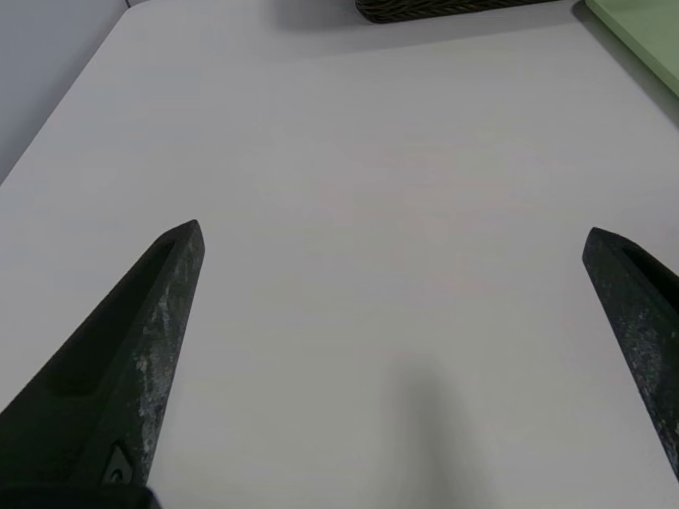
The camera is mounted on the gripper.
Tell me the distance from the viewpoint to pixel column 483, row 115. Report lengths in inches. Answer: approx. 12.4 in
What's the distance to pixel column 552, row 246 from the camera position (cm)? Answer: approx. 23.3 cm
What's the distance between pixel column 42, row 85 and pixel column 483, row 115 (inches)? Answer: approx. 13.7 in
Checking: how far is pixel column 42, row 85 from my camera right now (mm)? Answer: approx. 418 mm
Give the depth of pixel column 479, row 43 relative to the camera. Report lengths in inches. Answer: approx. 15.2 in
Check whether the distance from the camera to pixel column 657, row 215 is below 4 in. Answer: no
